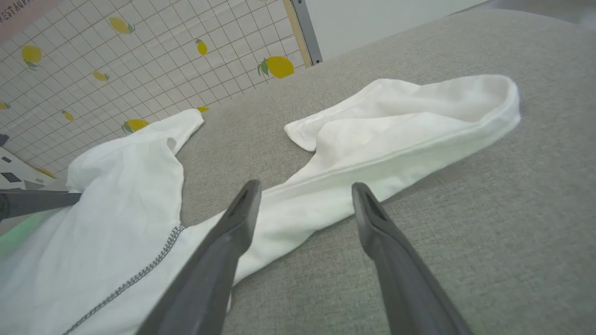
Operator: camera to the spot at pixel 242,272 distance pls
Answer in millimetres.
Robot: 135 millimetres.
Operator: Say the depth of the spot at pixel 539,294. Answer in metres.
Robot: 0.096 metres.
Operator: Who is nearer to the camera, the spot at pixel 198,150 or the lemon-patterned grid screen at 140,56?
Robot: The spot at pixel 198,150.
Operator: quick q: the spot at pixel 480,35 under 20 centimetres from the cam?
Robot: No.
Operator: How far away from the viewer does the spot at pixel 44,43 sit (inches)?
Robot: 25.9 inches.
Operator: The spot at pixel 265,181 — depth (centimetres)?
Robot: 18.2 centimetres.
